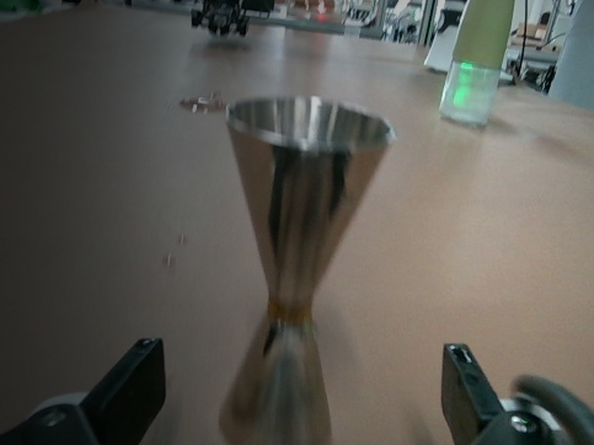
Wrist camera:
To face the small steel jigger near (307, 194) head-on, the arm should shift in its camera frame up.
